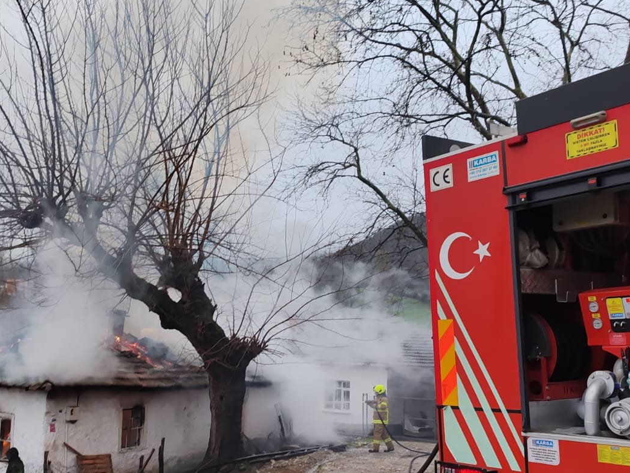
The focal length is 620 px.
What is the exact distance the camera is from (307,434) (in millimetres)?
17717

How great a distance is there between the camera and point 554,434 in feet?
12.4

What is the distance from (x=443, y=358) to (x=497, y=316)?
19.6 inches

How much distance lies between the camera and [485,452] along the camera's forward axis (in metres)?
4.07

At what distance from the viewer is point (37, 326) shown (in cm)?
1292

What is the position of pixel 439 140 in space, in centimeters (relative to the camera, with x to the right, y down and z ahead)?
(90, -70, 475)

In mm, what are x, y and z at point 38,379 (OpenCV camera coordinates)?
(-5226, 2704, 11192)

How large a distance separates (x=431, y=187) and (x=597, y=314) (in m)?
1.34

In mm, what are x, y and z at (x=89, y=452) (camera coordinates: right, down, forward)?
(-4489, 4302, 11796)

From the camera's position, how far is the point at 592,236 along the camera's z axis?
4784 millimetres

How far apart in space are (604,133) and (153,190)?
23.7 ft

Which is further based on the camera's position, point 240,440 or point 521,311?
point 240,440

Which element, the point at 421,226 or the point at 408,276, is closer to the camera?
the point at 421,226

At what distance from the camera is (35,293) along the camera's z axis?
12.2 metres

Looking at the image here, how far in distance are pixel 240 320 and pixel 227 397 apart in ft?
5.21

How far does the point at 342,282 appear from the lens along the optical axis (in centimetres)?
1483

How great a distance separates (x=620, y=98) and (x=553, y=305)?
158 cm

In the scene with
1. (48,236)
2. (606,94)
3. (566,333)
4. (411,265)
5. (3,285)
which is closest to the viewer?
(606,94)

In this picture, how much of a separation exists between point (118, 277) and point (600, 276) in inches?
297

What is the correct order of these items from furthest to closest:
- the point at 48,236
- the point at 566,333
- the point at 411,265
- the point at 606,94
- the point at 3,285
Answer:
the point at 3,285 > the point at 411,265 > the point at 48,236 > the point at 566,333 > the point at 606,94

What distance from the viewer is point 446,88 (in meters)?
9.38

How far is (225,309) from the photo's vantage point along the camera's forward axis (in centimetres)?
1468
